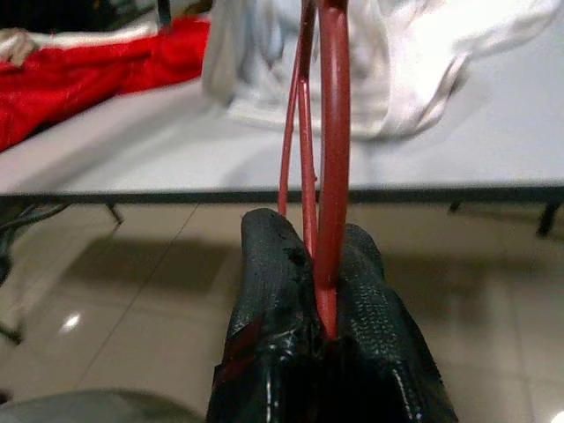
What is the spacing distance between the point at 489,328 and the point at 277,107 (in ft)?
2.678

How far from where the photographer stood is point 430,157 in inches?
9.18

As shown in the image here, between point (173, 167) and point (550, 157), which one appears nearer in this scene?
point (550, 157)

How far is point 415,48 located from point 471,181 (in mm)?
137

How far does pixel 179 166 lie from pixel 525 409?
0.864 m

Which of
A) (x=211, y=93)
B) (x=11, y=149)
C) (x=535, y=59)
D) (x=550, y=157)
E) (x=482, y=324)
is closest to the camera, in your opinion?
(x=550, y=157)

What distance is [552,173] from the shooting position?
0.645 ft

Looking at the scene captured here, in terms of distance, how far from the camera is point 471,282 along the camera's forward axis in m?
0.923

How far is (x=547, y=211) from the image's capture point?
3.299 ft

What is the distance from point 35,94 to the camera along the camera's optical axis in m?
0.536

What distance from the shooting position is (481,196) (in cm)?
20.7

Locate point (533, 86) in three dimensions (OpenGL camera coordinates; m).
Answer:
(0.186, 0.088, -0.261)

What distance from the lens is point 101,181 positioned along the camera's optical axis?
34.0 centimetres

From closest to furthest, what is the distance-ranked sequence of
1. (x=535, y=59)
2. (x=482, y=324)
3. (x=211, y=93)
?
(x=535, y=59), (x=211, y=93), (x=482, y=324)

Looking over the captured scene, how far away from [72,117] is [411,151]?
515 millimetres

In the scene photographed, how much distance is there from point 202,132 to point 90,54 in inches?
15.28

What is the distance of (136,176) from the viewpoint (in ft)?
1.075

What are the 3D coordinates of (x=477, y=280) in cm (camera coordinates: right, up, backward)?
(50.9, -19.3, -92.0)

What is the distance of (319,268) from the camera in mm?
62

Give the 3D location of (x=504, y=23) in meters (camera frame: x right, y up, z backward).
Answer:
(0.210, 0.173, -0.334)

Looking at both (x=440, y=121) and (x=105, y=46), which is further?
(x=105, y=46)

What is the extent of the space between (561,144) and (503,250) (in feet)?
2.862

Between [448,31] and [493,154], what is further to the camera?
[448,31]
